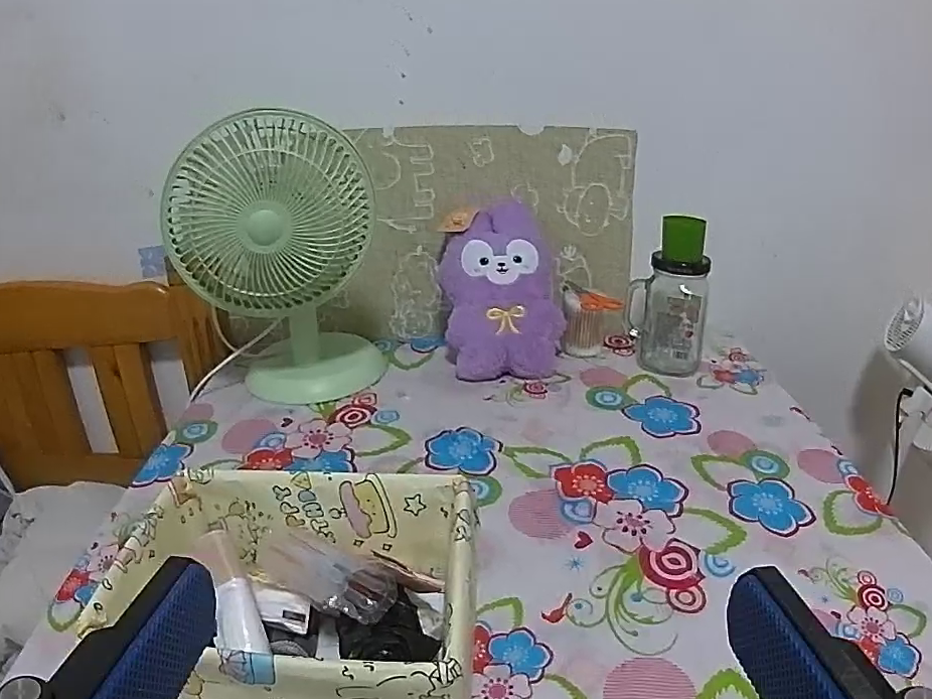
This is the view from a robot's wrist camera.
<question>Is a rightward move in the image the correct choice for getting from the mint-green desk fan to the fluffy purple plush toy?</question>
<answer>yes</answer>
<question>If a vertical crop line were drawn between the mint-green desk fan and the fluffy purple plush toy, which side, right or left, should you keep to retain the fluffy purple plush toy?</question>
<answer>right</answer>
